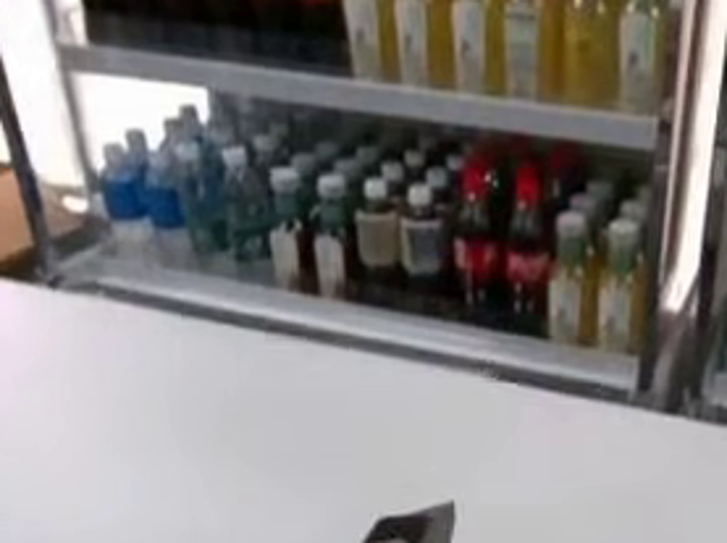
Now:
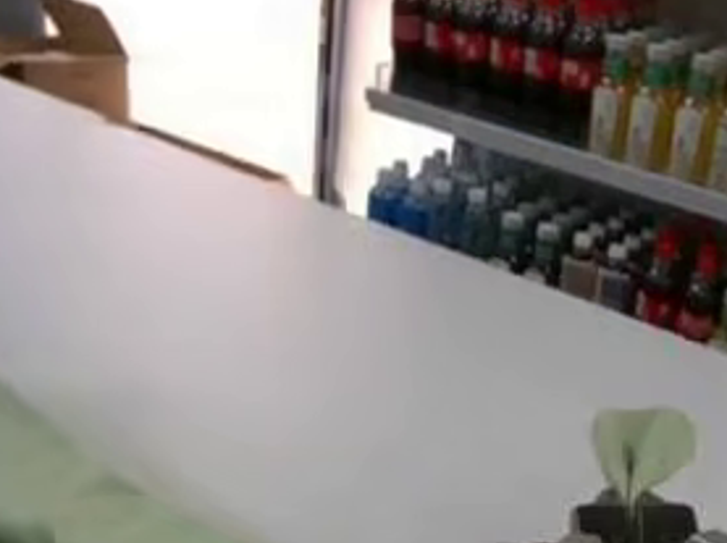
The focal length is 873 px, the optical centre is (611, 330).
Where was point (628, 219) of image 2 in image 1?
[429, 149]
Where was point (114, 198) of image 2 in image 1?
out of view
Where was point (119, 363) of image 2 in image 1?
out of view
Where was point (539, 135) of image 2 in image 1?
[291, 67]
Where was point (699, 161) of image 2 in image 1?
[491, 66]
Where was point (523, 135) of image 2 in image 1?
[272, 70]
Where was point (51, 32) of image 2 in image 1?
out of view
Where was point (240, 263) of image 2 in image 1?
out of view
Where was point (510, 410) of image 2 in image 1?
out of view
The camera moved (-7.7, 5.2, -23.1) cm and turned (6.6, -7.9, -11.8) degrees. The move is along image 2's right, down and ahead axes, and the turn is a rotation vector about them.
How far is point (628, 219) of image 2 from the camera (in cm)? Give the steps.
In image 1: (429, 149)
Lens distortion: small
With the camera's turn undone = (429, 149) rotated by (-6.6, 7.9, 11.8) degrees = (582, 233)
Disparity in x = 582 - 628 = -46 px
Pixels from centre = 582 - 611 = -29 px
Depth = (focal length · move right - pixels from centre · move ahead) / disparity = (873 · (-7.7) - (-29) · (-23.1)) / (-46) = (-6722.1 - 669.9) / (-46) = -7392 / (-46) = 160.7 cm
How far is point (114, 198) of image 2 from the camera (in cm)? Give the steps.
In image 1: out of view, so can't triangulate
Depth ≈ 70.9 cm
